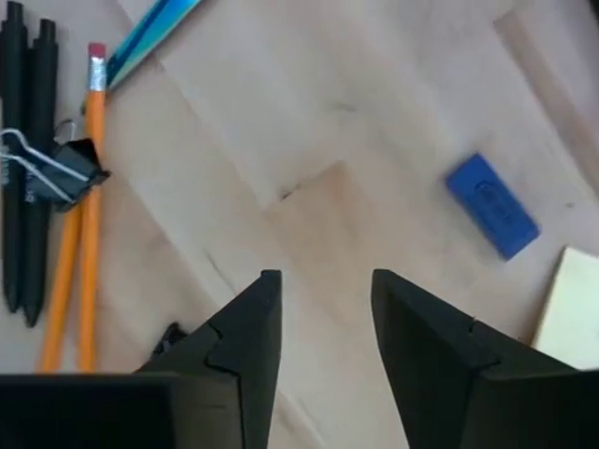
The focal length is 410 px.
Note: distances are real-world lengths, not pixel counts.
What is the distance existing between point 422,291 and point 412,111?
11.7 cm

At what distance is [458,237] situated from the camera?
192mm

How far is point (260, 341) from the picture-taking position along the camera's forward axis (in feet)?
0.231

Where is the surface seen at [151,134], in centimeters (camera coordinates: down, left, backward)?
(-4.2, 6.9, -18.8)

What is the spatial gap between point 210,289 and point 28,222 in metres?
0.090

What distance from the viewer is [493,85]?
0.182 metres

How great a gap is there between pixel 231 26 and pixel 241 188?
0.073 metres

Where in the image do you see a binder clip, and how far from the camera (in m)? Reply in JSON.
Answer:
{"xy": [56, 162], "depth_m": 0.173}

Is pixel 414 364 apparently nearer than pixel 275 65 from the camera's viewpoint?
Yes

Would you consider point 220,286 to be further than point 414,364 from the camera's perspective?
Yes

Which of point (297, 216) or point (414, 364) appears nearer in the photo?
point (414, 364)

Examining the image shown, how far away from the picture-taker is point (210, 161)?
0.189 meters

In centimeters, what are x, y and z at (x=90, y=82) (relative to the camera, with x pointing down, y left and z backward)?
(-6.3, 9.3, -17.8)

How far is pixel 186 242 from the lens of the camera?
19.5 cm

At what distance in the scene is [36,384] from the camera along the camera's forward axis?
0.108 ft

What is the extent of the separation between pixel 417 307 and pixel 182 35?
0.163 meters

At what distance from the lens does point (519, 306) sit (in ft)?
0.644

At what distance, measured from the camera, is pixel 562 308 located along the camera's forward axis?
0.196m

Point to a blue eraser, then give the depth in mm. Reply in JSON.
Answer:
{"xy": [492, 205], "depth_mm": 187}
